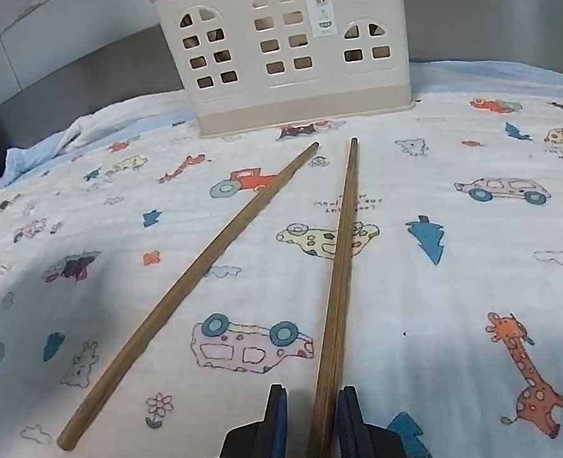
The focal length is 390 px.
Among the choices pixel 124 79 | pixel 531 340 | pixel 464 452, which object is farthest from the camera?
pixel 124 79

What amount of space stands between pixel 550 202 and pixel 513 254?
5.6cm

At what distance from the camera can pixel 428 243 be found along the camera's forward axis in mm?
172

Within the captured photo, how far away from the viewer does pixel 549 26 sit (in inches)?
12.54

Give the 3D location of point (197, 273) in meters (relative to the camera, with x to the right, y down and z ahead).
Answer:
(-0.043, 0.022, 0.193)

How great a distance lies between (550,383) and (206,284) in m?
0.158

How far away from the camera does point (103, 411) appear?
0.140m

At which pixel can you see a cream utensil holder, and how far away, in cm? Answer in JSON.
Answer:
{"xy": [284, 43], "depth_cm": 28.0}

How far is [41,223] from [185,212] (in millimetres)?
173

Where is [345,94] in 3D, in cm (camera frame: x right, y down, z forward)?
(5.1, -11.3, 30.3)

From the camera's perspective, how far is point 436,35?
0.362 metres

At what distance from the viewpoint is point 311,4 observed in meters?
0.256

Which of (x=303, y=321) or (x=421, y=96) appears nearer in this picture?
(x=303, y=321)

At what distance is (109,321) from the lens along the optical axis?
18.3 centimetres

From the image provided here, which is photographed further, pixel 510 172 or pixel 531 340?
pixel 510 172

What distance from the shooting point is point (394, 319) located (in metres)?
0.144

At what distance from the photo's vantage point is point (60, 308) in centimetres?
20.4

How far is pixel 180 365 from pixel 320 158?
16.5 cm
